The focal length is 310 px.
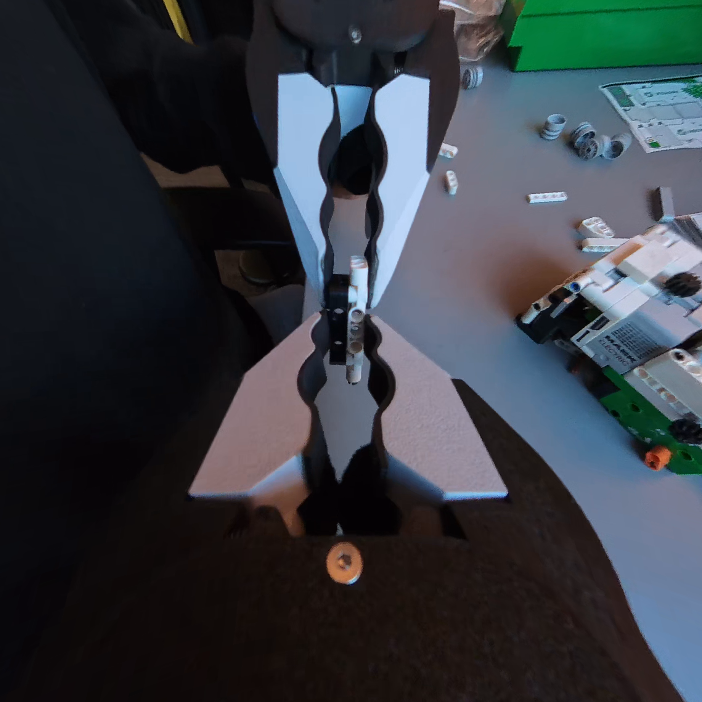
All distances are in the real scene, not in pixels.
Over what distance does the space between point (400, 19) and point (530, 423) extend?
226 mm

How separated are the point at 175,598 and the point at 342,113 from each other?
19.6cm

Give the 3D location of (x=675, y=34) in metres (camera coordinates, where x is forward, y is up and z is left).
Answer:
(0.331, 0.337, -0.344)

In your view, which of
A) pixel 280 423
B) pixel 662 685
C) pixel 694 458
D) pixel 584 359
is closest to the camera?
pixel 662 685

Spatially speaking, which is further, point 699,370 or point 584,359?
point 584,359

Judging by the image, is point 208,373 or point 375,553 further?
point 208,373

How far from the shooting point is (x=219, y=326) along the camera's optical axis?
260 mm

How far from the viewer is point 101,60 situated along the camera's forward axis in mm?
229

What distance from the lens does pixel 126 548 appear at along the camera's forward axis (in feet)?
0.179

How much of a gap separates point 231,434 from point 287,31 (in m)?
0.168

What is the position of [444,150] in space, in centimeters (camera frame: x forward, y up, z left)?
(31.0, 20.1, -9.3)

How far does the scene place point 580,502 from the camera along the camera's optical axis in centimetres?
18.4

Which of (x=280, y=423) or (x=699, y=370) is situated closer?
(x=280, y=423)

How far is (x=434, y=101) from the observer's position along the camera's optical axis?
0.136 m

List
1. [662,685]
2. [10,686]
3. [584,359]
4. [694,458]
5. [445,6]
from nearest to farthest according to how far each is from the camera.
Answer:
[662,685]
[10,686]
[694,458]
[584,359]
[445,6]

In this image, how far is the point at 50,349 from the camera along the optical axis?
14.7 cm

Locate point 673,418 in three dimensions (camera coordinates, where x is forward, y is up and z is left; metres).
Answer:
(0.167, -0.037, -0.174)

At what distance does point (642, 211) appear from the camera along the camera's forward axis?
27.2cm

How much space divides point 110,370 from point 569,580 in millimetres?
212

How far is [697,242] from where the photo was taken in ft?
0.827

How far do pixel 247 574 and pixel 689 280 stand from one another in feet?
0.753

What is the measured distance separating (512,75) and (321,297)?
1.406 feet

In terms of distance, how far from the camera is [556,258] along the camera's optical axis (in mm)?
257
